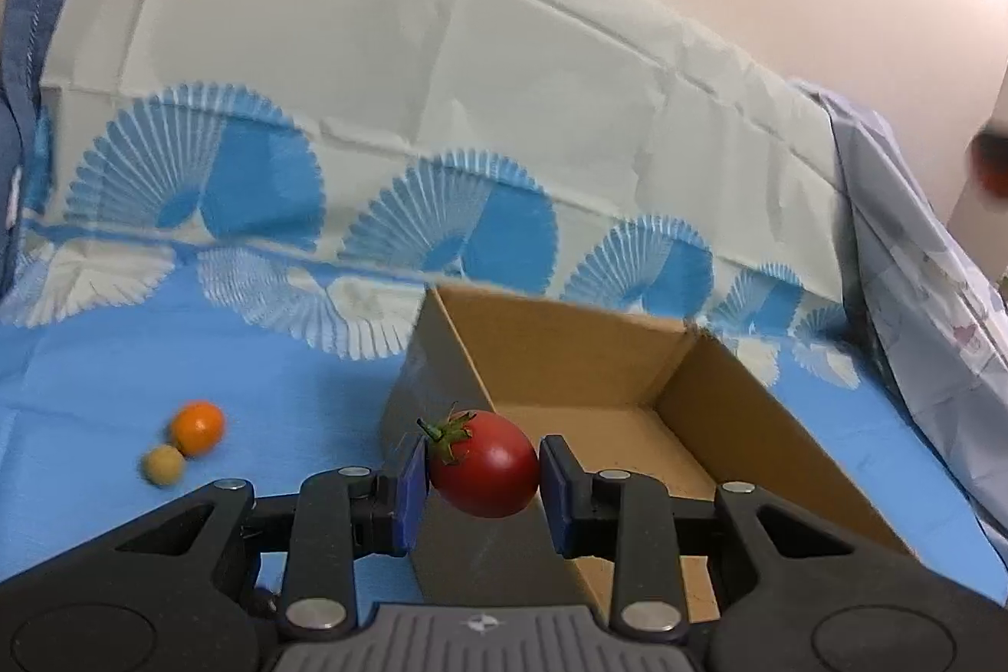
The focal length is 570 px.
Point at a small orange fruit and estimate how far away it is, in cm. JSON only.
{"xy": [196, 426], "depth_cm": 34.1}
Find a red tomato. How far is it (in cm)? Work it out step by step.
Location: (486, 464)
Opposite edges: (472, 410), (493, 517)
Apparent size = sqrt((493 - 472)**2 + (517 - 410)**2) = 109 px
Actual size ~ 3.0 cm
Distance = focal length * actual size / apparent size = 570 * 3.0 / 109 = 15.7 cm
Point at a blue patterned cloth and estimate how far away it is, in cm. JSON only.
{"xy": [119, 364], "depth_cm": 37.9}
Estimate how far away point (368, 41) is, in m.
0.53
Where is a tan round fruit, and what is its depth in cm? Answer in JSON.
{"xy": [163, 466], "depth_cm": 31.1}
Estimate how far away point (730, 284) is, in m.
0.90
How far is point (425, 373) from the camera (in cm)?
37.9
